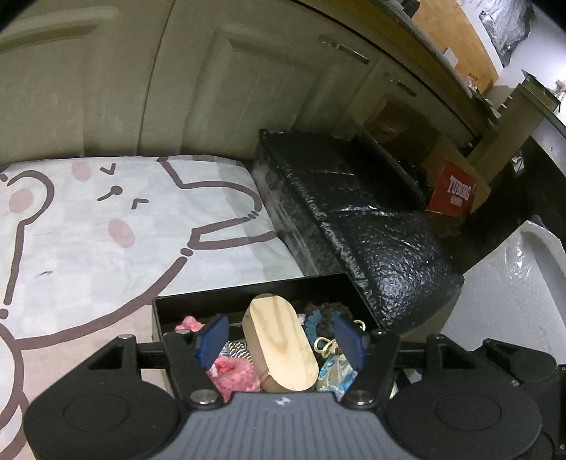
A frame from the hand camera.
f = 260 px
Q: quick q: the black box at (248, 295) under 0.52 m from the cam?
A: Yes
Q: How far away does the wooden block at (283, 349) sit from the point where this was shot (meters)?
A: 0.198 m
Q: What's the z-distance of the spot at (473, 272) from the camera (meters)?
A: 0.379 m
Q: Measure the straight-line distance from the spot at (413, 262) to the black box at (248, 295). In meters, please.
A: 0.235 m
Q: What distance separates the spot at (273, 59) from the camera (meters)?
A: 0.307 m
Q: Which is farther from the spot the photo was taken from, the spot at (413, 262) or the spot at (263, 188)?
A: The spot at (263, 188)
